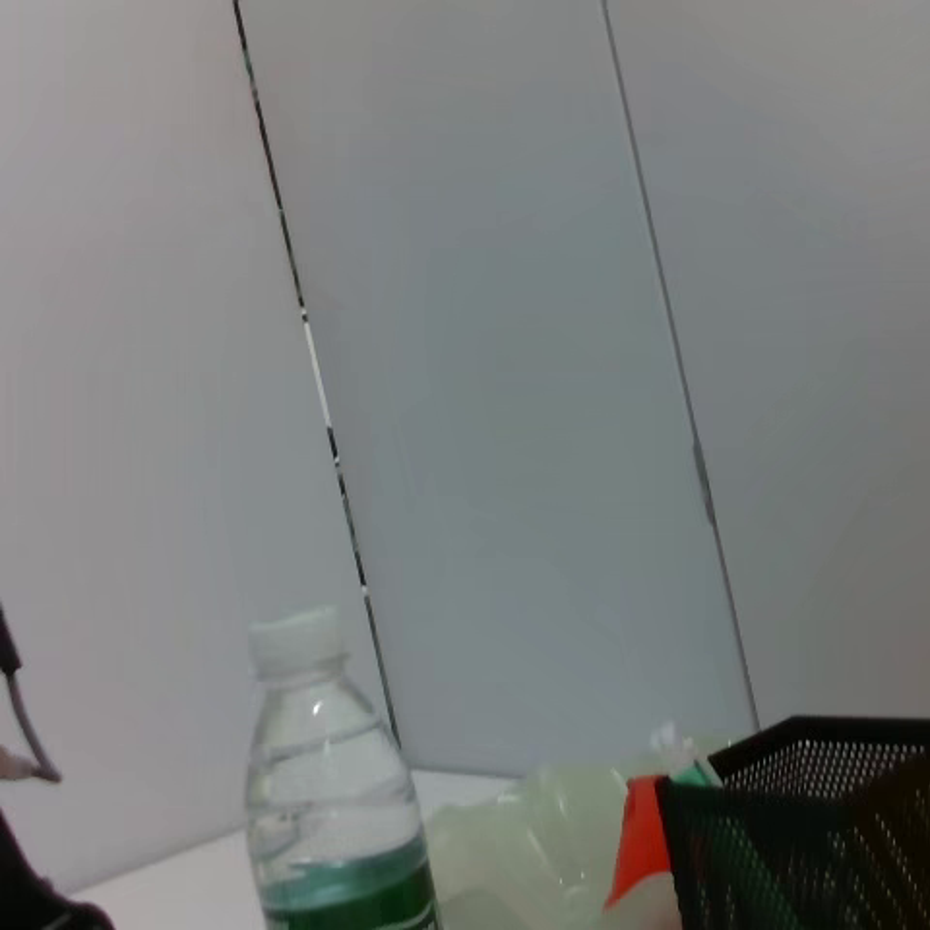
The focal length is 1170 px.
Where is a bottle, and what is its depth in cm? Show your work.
Pixel: (338, 843)
Endpoints: (246, 793), (406, 763)
Apparent size = √((406 - 246)² + (793 - 763)²) = 163 px
Actual size ≈ 5.5 cm
Distance = focal length × actual size / apparent size = 1170 × 5.5 / 163 = 39.5 cm
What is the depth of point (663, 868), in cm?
43.5
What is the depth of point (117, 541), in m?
0.840
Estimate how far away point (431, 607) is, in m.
0.896
